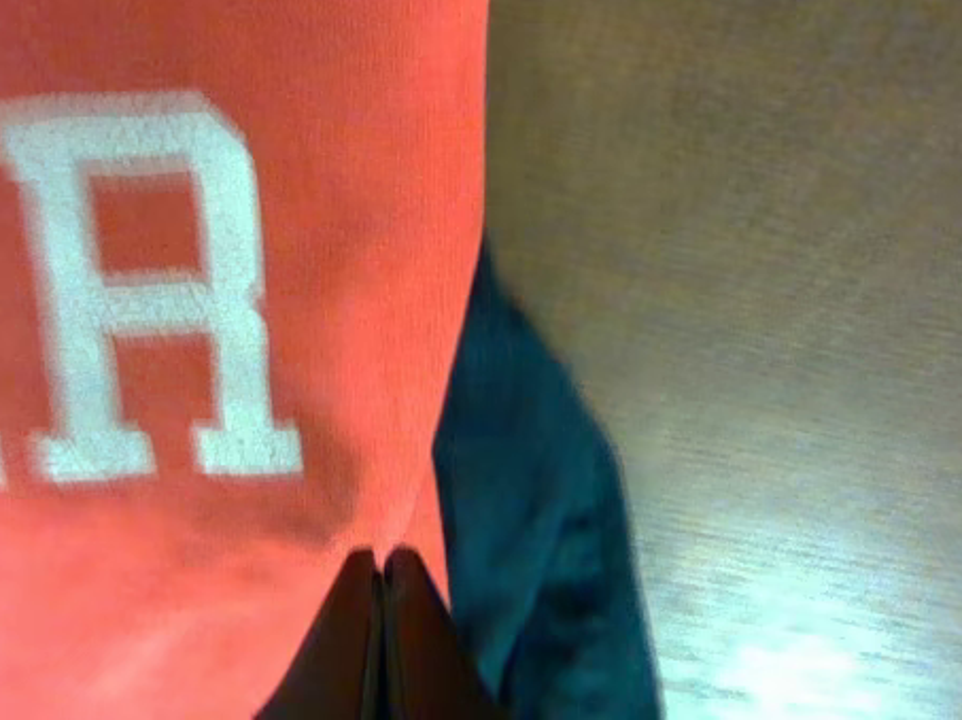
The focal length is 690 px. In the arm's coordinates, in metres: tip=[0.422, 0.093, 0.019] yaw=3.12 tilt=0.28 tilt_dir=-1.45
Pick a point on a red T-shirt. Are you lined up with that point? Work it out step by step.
Red T-shirt: at (98, 175)
Going straight down, the gripper lands at: (388, 535)
Error right in the picture ≈ -0.040 m
Error up in the picture ≈ 0.055 m
Picture right, in the arm's axes = (cos(yaw), sin(yaw)) = (cos(3.12), sin(3.12)) = (-1.000, 0.022)
Picture up, in the arm's axes = (-sin(yaw), cos(yaw)) = (-0.022, -1.000)
Move = error right × picture right + error up × picture up = -0.040 × (-1.000, 0.022) + 0.055 × (-0.022, -1.000) = (0.039, -0.056) m
Goal = tip + move = (0.422, 0.093) + (0.039, -0.056) = (0.461, 0.037) m
Distance to move = √(0.039² + (-0.056)²) = 0.068 m
Lined up (within 0.02 m)? 0.068 ≥ 0.02, so no
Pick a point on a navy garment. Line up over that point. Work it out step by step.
Navy garment: at (546, 602)
Going straight down, the gripper lands at: (388, 535)
Error right in the picture ≈ 0.027 m
Error up in the picture ≈ -0.017 m
Picture right, in the arm's axes = (cos(yaw), sin(yaw)) = (cos(3.12), sin(3.12)) = (-1.000, 0.022)
Picture up, in the arm's axes = (-sin(yaw), cos(yaw)) = (-0.022, -1.000)
Move = error right × picture right + error up × picture up = 0.027 × (-1.000, 0.022) + (-0.017) × (-0.022, -1.000) = (-0.027, 0.018) m
Goal = tip + move = (0.422, 0.093) + (-0.027, 0.018) = (0.395, 0.111) m
Distance to move = √((-0.027)² + 0.018²) = 0.032 m
Lined up before moving (within 0.02 m)? 0.032 ≥ 0.02, so no
